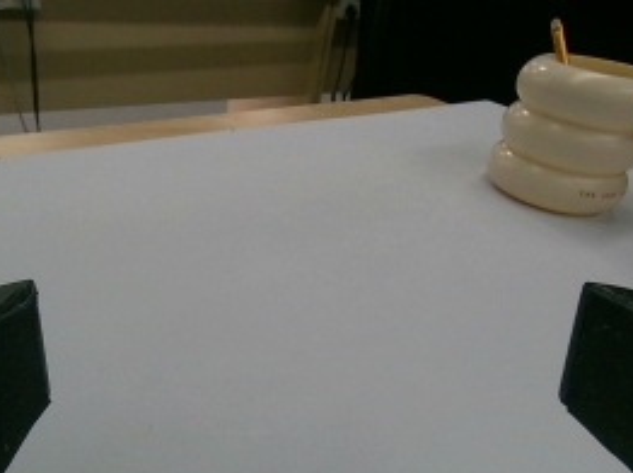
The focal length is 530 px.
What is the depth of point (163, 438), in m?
0.19
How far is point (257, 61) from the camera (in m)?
1.78
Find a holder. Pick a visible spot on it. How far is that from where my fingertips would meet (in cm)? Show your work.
Where the fingertips would meet: pixel (295, 299), depth ≈ 11.2 cm
Holder: pixel (581, 131), depth ≈ 36.5 cm
Forward = object depth − fingertip depth = 36.5 − 11.2 = 25.3 cm
Right of the fingertips ≈ 22.3 cm
Down from the fingertips ≈ -11.3 cm
Total distance = √(forward² + right² + down²) = √(25.3² + 22.3² + (-11.3)²) = 35.6 cm
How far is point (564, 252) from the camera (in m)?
0.35
